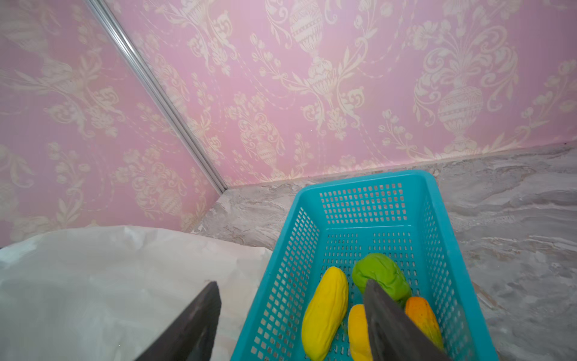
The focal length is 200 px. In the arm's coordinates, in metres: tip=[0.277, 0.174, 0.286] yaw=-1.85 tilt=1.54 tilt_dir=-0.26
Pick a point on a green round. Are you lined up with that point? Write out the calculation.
Green round: at (381, 274)
Going straight down, the gripper lands: below the picture
Gap right in the picture ~ 0.057 m
Gap up in the picture ~ 0.129 m
Picture right, in the arm's axes = (cos(yaw), sin(yaw)) = (cos(-1.85), sin(-1.85)) = (-0.276, -0.961)
Picture up, in the arm's axes = (-sin(yaw), cos(yaw)) = (0.961, -0.276)
Move = gap right * picture right + gap up * picture up = 0.057 * (-0.276, -0.961) + 0.129 * (0.961, -0.276) = (0.108, -0.090) m
New position = tip + move = (0.277, 0.174) + (0.108, -0.090) = (0.385, 0.084) m
Distance to move = sqrt(0.108**2 + (-0.090)**2) = 0.141 m
Lined up (within 0.02 m)? 0.141 >= 0.02, so no
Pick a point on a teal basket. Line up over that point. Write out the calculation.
Teal basket: at (359, 180)
Going straight down, the gripper lands: below the picture
Gap right in the picture ~ 0.088 m
Gap up in the picture ~ 0.299 m
Picture right, in the arm's axes = (cos(yaw), sin(yaw)) = (cos(-1.85), sin(-1.85)) = (-0.276, -0.961)
Picture up, in the arm's axes = (-sin(yaw), cos(yaw)) = (0.961, -0.276)
Move = gap right * picture right + gap up * picture up = 0.088 * (-0.276, -0.961) + 0.299 * (0.961, -0.276) = (0.263, -0.167) m
New position = tip + move = (0.277, 0.174) + (0.263, -0.167) = (0.540, 0.007) m
Distance to move = sqrt(0.263**2 + (-0.167)**2) = 0.312 m
Lined up before moving (within 0.02 m)? 0.312 >= 0.02, so no
